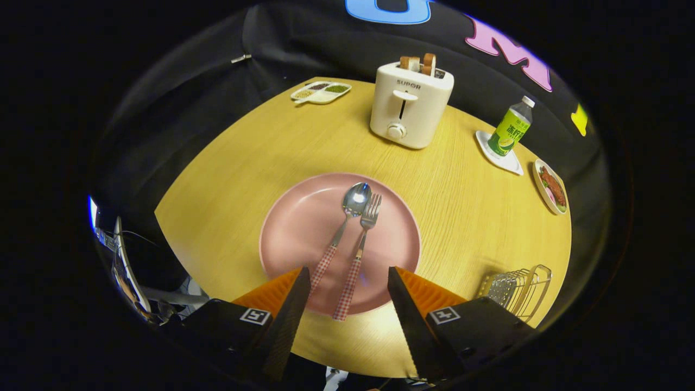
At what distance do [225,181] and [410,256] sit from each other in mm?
347

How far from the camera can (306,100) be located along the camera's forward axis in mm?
424

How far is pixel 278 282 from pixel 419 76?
345mm

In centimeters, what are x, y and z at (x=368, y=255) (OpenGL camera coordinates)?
(2.1, -7.5, -21.1)

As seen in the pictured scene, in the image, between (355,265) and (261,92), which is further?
(261,92)

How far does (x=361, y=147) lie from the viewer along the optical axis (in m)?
0.321

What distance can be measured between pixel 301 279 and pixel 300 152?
10.45 inches

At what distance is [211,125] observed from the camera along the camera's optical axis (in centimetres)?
58.7

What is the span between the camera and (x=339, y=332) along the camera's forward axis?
0.536 ft

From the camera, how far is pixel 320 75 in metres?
0.616

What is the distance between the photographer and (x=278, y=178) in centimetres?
27.9

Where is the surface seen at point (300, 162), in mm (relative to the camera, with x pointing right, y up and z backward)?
(-91, 81, -298)

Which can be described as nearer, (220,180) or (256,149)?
(220,180)

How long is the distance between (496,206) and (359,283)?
29.3 centimetres

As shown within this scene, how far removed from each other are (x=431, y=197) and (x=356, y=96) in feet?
1.432

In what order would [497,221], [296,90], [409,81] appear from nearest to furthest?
[409,81] → [497,221] → [296,90]

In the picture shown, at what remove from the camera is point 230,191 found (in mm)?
265

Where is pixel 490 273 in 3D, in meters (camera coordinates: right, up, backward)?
(0.216, -0.127, -0.194)

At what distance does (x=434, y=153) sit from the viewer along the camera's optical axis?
321 millimetres

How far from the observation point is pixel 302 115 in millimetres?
393

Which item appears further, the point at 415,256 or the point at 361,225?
the point at 361,225

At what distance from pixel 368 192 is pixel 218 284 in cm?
28.5

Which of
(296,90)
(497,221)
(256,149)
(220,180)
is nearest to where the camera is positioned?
(497,221)
